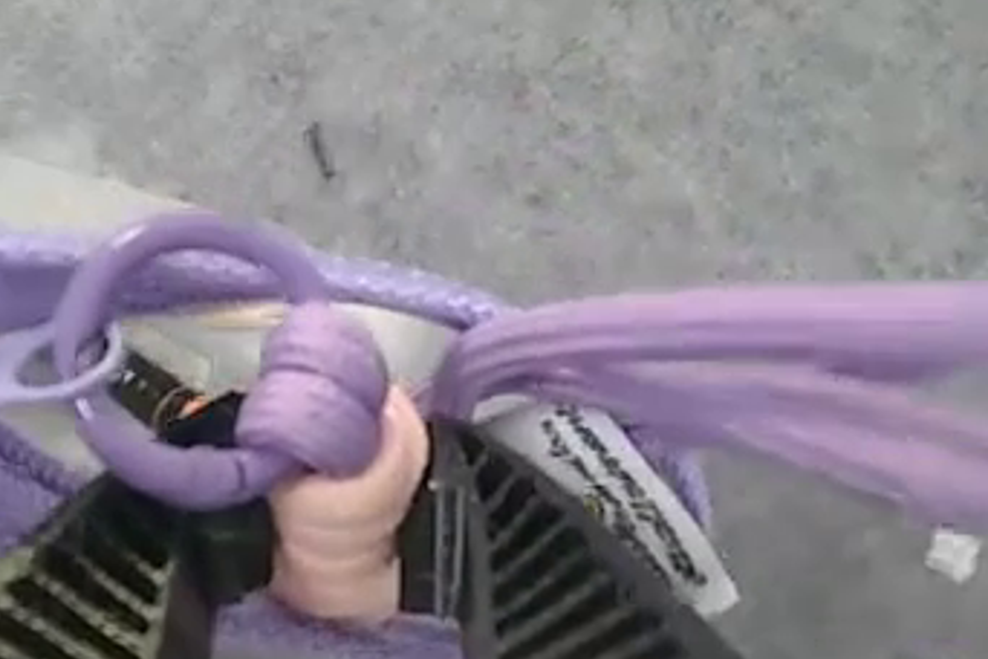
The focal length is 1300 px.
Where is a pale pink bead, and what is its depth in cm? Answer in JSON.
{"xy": [336, 565], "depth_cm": 11.0}
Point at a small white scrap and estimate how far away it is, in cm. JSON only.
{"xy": [960, 559], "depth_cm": 35.0}
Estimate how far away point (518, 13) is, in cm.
38.0
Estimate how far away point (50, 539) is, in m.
0.104
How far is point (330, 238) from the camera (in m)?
0.344
